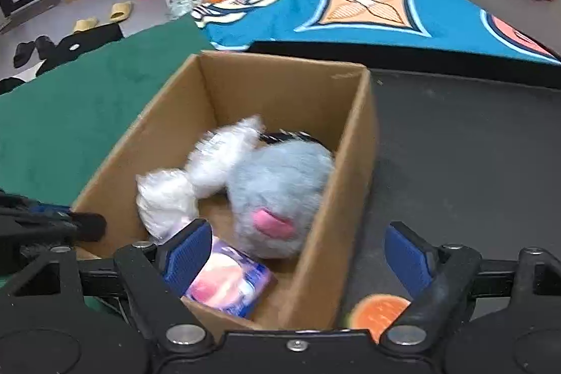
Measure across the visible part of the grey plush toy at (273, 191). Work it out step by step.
Physical span ~ 7.7 cm
Edges: (251, 255), (292, 140)
Apparent span = sqrt((292 - 251)**2 + (255 - 140)**2) = 122 px
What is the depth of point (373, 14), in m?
0.510
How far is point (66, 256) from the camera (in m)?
0.079
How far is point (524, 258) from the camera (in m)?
0.079
